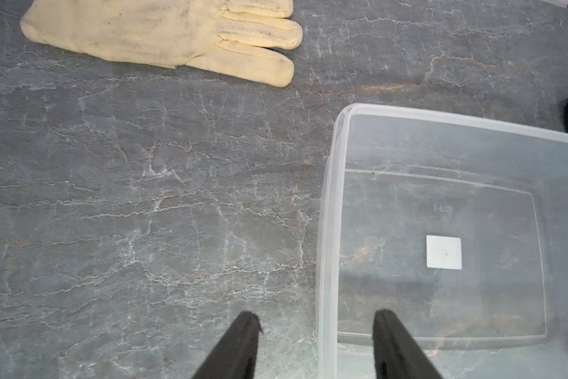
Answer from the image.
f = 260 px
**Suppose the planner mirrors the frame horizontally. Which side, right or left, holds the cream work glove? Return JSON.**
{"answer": "right"}

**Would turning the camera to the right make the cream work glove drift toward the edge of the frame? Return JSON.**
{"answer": "yes"}

